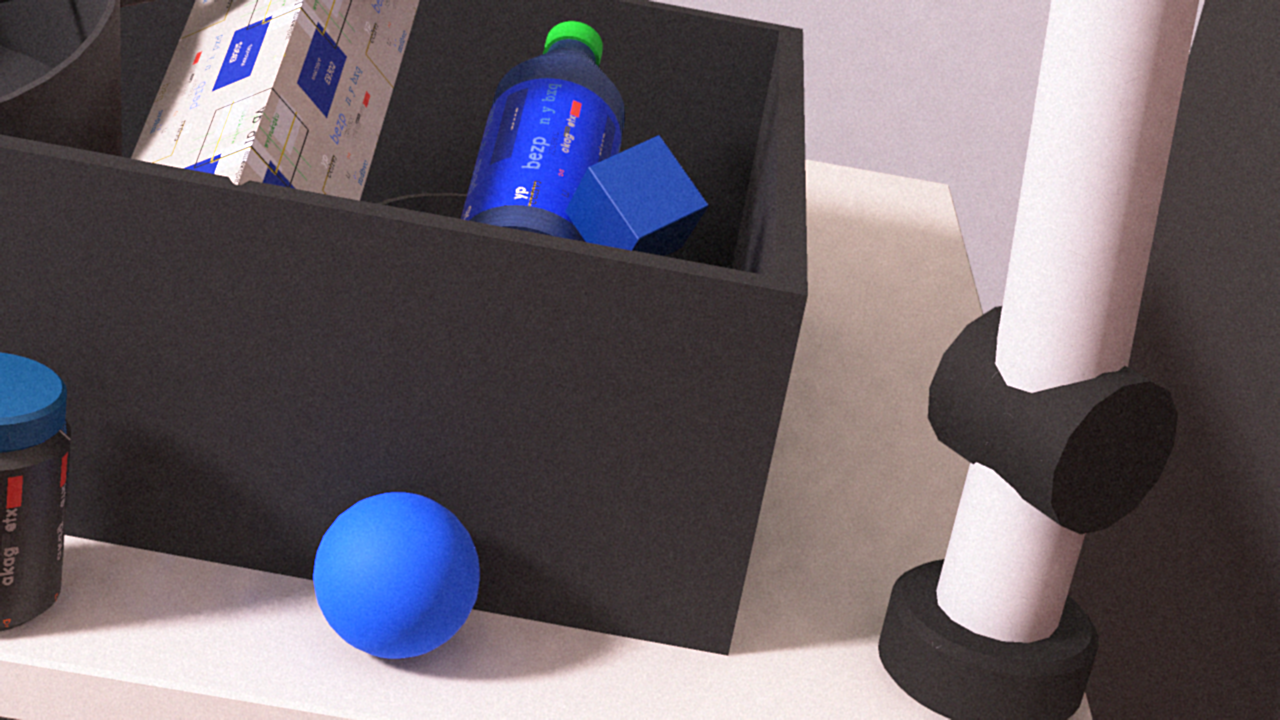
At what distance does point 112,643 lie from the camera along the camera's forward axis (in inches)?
33.07

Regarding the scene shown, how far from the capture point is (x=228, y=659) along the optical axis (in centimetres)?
84.3

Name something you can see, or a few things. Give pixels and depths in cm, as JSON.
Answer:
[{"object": "ball", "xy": [396, 575], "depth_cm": 82.6}]

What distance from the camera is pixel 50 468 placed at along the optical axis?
0.812 meters

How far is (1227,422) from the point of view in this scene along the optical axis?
4.173ft

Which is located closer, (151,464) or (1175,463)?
(151,464)

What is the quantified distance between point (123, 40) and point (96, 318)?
1.312 feet

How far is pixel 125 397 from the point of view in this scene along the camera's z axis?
87.7cm

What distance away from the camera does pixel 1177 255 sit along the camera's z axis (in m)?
1.443

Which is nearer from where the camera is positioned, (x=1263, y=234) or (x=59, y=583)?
(x=59, y=583)

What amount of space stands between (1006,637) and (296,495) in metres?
0.304

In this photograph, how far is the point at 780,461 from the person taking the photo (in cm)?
108.6

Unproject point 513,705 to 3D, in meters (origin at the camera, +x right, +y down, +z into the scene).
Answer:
(-0.051, 0.138, 0.848)

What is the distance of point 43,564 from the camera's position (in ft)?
2.721

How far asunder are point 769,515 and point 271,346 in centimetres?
28.3

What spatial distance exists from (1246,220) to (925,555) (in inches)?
16.10

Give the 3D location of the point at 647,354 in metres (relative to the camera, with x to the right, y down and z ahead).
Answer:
(0.003, -0.002, 0.854)

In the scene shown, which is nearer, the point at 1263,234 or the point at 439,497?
the point at 439,497
